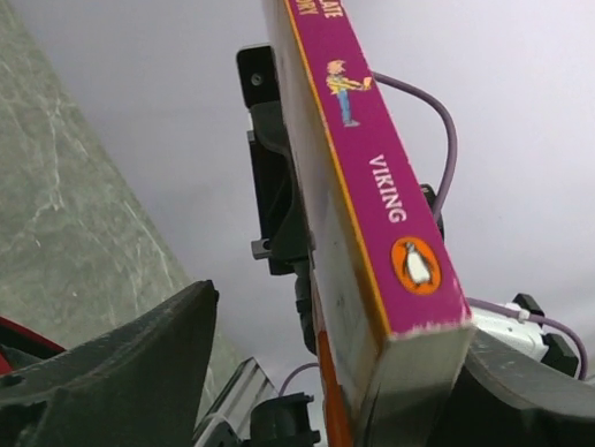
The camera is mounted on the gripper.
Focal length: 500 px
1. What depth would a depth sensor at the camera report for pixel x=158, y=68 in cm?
Around 79.5 cm
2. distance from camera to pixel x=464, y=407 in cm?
Around 8.2 cm
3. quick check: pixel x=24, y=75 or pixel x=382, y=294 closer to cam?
Pixel x=382, y=294
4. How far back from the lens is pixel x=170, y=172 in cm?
Around 81.3 cm
